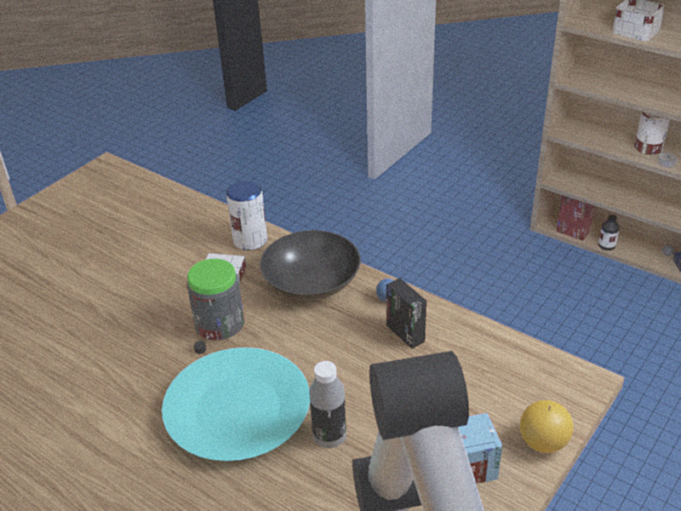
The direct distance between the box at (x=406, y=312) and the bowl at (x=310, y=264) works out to 0.28 m.
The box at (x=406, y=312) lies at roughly 1.38 m from the camera.
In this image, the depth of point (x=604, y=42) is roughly 2.72 m.
